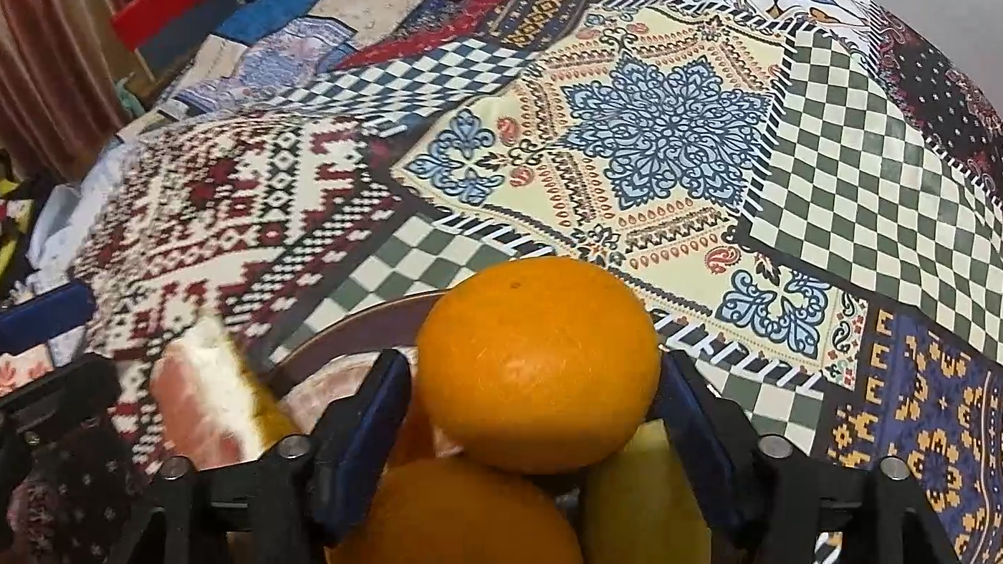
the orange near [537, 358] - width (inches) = 2.2
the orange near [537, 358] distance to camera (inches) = 3.5
